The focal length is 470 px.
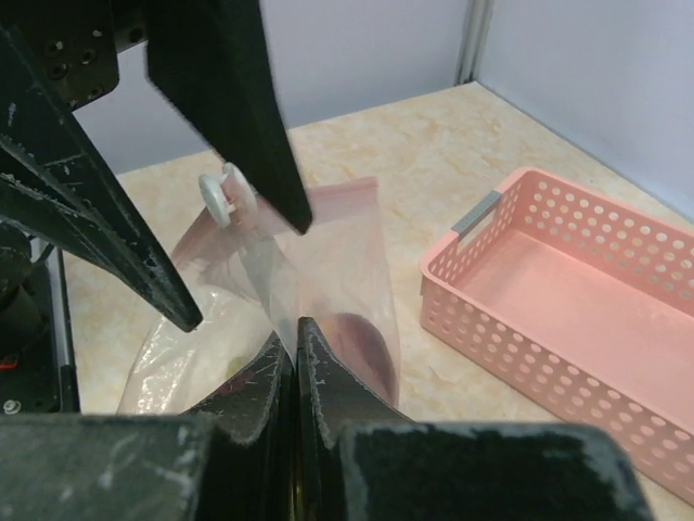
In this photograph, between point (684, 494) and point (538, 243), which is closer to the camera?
point (684, 494)

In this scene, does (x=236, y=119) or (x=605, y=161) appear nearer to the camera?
(x=236, y=119)

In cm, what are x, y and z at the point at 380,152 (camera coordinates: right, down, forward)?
(4.6, -15.6, 68.4)

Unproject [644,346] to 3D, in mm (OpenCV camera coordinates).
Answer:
(282, 82, 465)

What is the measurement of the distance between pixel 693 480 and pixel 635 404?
7.0cm

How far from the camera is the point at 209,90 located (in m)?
0.129

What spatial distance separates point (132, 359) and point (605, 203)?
491 mm

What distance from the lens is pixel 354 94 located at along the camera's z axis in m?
0.818

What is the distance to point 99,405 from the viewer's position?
401mm

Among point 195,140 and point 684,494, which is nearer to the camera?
point 684,494

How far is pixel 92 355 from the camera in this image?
1.428ft

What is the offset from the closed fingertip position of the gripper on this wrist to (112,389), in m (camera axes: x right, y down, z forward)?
(-0.200, 0.096, 0.264)

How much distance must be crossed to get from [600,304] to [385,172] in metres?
0.307

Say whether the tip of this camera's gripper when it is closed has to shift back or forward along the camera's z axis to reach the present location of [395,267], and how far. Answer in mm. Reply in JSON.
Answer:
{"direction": "forward", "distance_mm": 378}

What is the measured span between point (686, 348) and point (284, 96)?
62.2cm

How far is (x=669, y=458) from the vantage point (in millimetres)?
350

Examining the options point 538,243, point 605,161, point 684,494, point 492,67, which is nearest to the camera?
point 684,494

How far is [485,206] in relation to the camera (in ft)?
1.556

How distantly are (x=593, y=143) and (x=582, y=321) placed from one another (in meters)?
0.347

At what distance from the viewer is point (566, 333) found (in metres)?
0.472

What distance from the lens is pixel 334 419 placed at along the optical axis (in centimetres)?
7.3

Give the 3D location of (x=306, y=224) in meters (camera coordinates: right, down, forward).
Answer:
(-0.013, -0.011, 0.143)

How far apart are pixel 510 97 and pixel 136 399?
748 mm

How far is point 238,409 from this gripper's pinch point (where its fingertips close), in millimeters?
71

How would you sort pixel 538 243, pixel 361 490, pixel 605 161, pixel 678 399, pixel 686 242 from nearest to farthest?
pixel 361 490, pixel 678 399, pixel 686 242, pixel 538 243, pixel 605 161

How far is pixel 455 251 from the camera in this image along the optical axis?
1.510ft

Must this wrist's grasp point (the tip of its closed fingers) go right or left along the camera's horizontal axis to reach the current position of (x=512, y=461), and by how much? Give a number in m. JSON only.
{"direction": "right", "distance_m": 0.027}
